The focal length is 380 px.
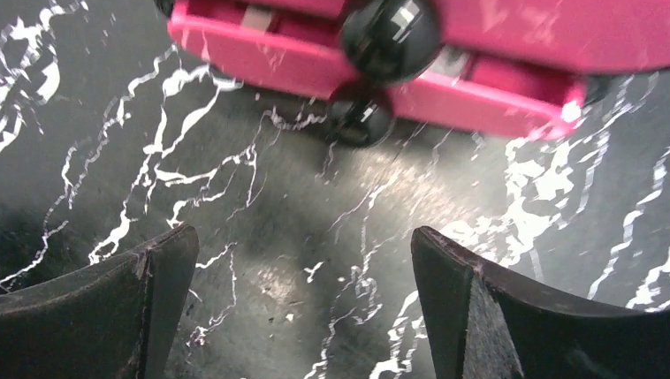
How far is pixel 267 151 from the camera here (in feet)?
0.85

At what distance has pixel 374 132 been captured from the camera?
0.17 meters

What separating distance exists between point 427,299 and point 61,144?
264 millimetres

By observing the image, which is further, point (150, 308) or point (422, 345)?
point (422, 345)

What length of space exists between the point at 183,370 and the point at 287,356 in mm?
72

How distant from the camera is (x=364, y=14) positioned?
0.10 metres

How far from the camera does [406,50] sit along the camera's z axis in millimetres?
104

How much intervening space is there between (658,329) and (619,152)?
0.27 metres

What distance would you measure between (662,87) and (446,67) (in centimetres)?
21.3

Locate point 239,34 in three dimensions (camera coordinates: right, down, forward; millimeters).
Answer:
(-39, -64, 155)

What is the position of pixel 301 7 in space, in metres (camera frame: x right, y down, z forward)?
(-0.011, -0.062, 0.129)

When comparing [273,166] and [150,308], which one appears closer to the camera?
[150,308]

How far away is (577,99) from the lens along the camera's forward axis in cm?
15.8

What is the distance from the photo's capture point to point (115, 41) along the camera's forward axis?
260 millimetres

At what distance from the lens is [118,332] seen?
0.09 metres

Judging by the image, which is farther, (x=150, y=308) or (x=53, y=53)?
(x=53, y=53)

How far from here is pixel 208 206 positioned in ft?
0.85

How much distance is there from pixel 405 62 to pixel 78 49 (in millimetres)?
258

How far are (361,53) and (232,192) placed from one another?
0.17m

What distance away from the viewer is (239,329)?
0.26m

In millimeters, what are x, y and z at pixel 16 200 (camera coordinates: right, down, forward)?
(-221, 7, 256)
